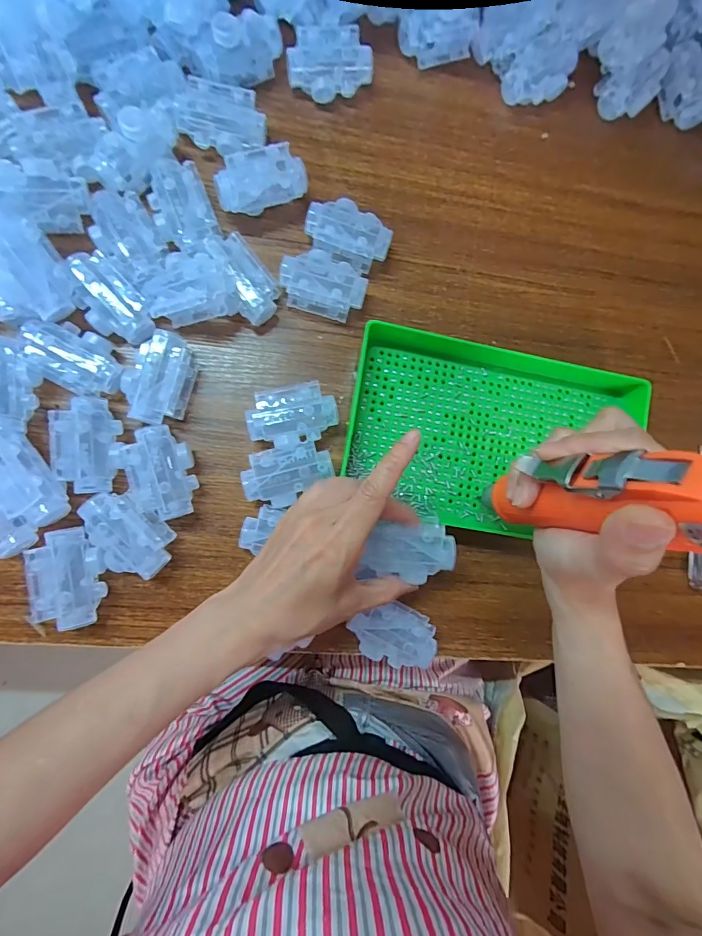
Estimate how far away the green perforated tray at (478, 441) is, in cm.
36.0
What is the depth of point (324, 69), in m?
0.358
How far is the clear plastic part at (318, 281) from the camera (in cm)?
35.3
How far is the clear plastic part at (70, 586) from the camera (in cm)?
31.3
